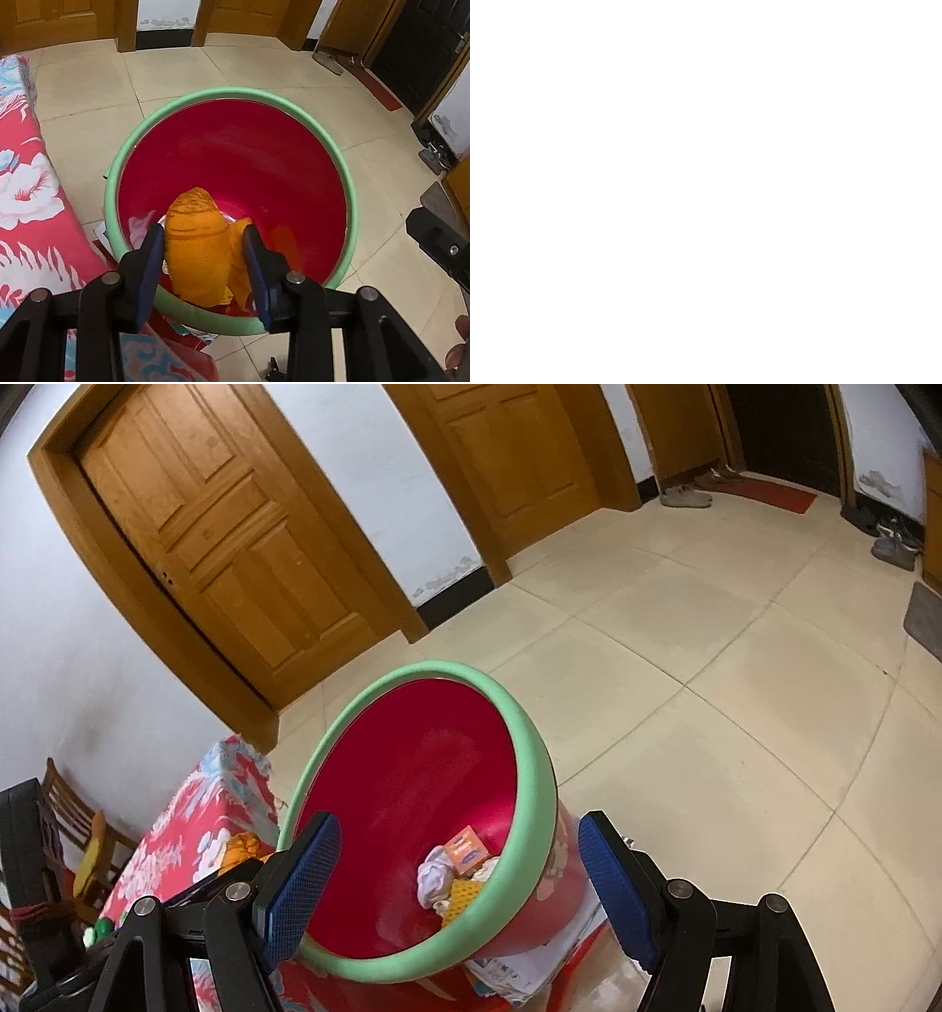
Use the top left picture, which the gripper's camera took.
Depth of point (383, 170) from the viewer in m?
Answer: about 1.240m
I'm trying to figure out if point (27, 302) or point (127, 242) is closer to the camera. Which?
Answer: point (27, 302)
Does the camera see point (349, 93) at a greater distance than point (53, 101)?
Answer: yes
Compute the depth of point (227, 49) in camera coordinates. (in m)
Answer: about 1.435m
